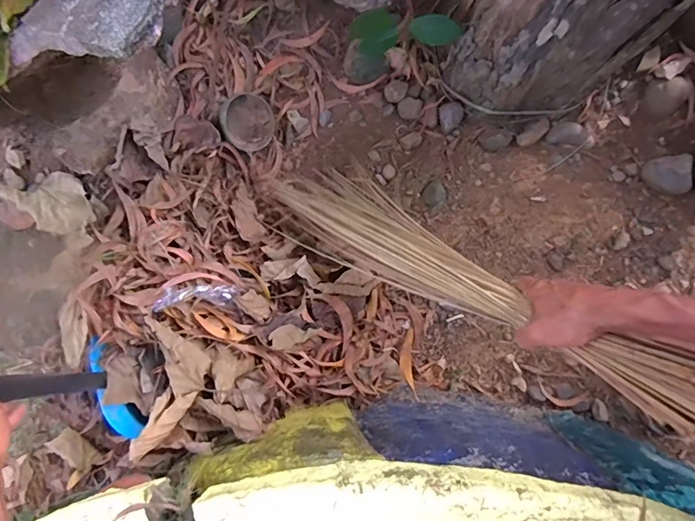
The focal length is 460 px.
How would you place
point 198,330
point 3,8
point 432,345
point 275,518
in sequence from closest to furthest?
point 3,8 < point 275,518 < point 198,330 < point 432,345

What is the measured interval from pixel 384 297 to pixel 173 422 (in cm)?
45.1

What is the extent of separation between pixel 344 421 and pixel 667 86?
0.955 meters

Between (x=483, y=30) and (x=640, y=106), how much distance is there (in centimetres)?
41.9

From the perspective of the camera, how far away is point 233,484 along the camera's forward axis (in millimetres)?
592

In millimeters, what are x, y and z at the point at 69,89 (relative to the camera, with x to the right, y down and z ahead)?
(-373, -229, 600)

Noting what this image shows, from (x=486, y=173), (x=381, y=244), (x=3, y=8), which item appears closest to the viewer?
(x=3, y=8)

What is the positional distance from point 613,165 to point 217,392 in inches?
37.27

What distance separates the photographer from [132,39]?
0.388m

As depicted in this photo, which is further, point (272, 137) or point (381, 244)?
point (272, 137)

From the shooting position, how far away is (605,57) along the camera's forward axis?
2.785ft

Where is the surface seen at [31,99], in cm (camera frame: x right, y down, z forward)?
(-39.1, -19.9, 55.2)

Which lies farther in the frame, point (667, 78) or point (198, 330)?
point (667, 78)

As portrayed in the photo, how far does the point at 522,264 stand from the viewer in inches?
38.52

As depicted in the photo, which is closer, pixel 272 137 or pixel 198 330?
pixel 198 330

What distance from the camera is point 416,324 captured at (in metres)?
0.929

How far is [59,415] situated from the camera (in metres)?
0.915

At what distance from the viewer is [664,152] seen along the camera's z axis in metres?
1.037

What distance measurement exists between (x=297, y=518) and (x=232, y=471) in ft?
0.445

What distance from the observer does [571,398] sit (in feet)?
2.983

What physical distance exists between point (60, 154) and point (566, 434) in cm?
104.7

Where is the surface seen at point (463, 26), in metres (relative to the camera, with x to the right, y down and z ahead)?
(0.225, -0.456, 0.905)

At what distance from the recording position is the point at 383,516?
546 millimetres
